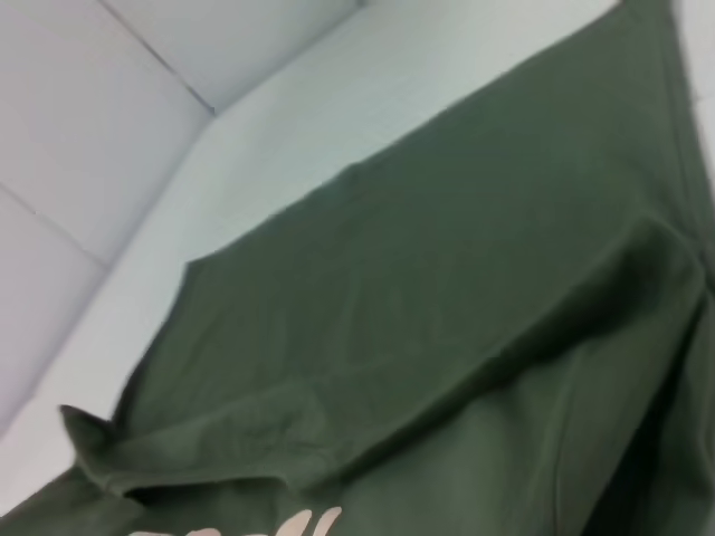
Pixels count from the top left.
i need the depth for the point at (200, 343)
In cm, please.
58.7 centimeters

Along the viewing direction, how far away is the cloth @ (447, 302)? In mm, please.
383 millimeters

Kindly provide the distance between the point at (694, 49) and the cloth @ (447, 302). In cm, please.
20.2 centimeters

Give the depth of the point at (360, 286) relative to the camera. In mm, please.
462 millimeters

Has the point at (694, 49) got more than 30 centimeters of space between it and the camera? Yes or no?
Yes

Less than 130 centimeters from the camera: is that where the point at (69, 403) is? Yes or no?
Yes

